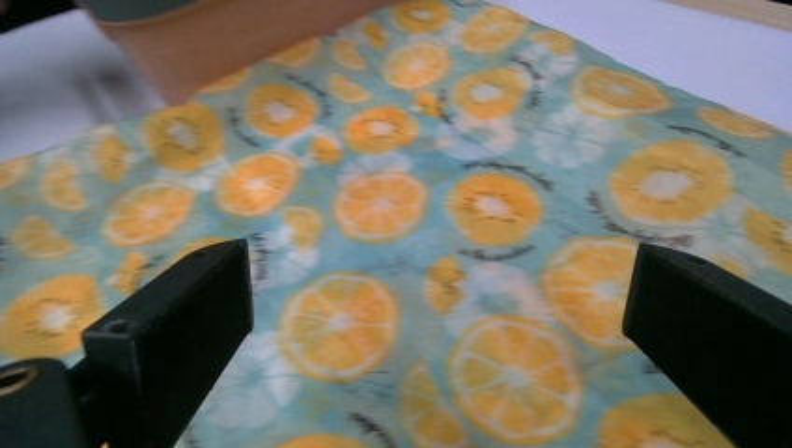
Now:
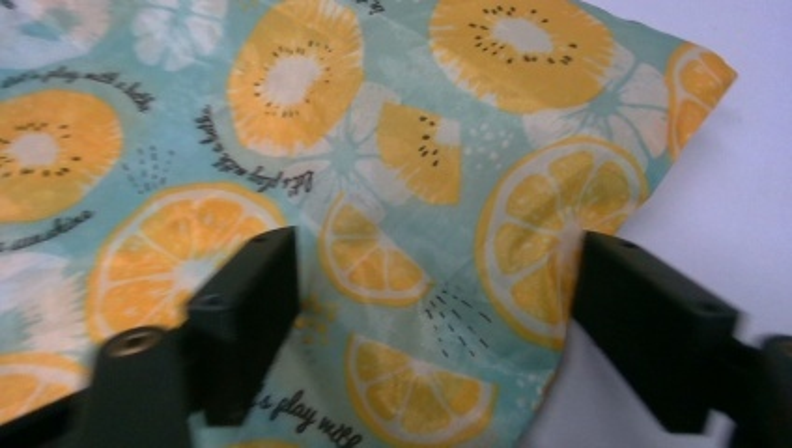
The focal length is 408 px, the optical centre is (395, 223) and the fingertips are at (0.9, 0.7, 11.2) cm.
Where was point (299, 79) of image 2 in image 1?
[673, 185]
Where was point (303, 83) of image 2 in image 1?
[676, 187]
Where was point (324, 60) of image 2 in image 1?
[694, 177]
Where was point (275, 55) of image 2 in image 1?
[650, 169]
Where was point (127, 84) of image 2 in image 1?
[534, 173]
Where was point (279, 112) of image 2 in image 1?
[655, 201]
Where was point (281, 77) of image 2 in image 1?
[655, 182]
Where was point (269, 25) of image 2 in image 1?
[645, 153]
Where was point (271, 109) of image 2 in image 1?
[648, 198]
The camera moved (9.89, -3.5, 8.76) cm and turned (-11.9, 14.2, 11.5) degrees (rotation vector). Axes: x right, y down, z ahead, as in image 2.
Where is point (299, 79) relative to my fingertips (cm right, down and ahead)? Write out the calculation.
Same point in image 1: (673, 185)
Lens distortion: small
With the camera's turn undone = (673, 185) rotated by (11.9, -14.2, -11.5) degrees = (535, 65)
Shift in x = 535 - 299 = 236 px
Pixels from centre = 535 - 395 = 140 px
Depth = (focal length × move right - pixels from centre × move ahead) / shift = (408 × 9.89 - 140 × 8.76) / 236 = (4035.12 - 1226.4) / 236 = 2808.72 / 236 = 11.9 cm
Right of the camera = (x - centre x) × depth / focal length = (299 - 395) × 11.9 / 408 = -2.8 cm
Down from the camera = (y - centre y) × depth / focal length = (79 - 223) × 11.9 / 408 = -4.2 cm
Offset = (right, down, depth) - fingertips = (-2.8, -4.2, 11.9) - (0.9, 0.7, 11.2) = (-3.7, -4.9, 0.7) cm
Between the fingers? no
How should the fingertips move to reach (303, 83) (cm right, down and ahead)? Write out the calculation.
Same point in image 1: (676, 187)
Lens distortion: small
With the camera's turn undone = (676, 187) rotated by (11.9, -14.2, -11.5) degrees = (537, 66)
Shift in x = 537 - 303 = 234 px
Pixels from centre = 537 - 395 = 142 px
Depth = (focal length × move right - pixels from centre × move ahead) / shift = (408 × 9.89 - 142 × 8.76) / 234 = (4035.12 - 1243.92) / 234 = 2791.2 / 234 = 11.9 cm
Right of the camera = (x - centre x) × depth / focal length = (303 - 395) × 11.9 / 408 = -2.7 cm
Down from the camera = (y - centre y) × depth / focal length = (83 - 223) × 11.9 / 408 = -4.1 cm
Offset = (right, down, depth) - fingertips = (-2.7, -4.1, 11.9) - (0.9, 0.7, 11.2) = (-3.6, -4.8, 0.7) cm
Between the fingers? no
